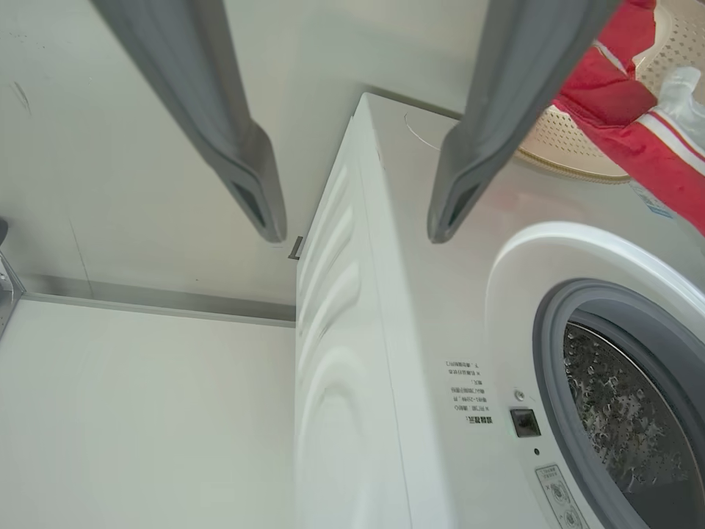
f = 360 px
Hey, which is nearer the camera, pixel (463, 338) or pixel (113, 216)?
pixel (463, 338)
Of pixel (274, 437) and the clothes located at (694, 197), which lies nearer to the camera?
clothes located at (694, 197)
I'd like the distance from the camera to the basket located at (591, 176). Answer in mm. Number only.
486
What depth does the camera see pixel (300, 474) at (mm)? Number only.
571
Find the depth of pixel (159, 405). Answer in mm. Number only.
737
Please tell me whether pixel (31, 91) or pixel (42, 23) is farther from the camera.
pixel (31, 91)
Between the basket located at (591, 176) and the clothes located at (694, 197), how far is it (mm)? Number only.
257
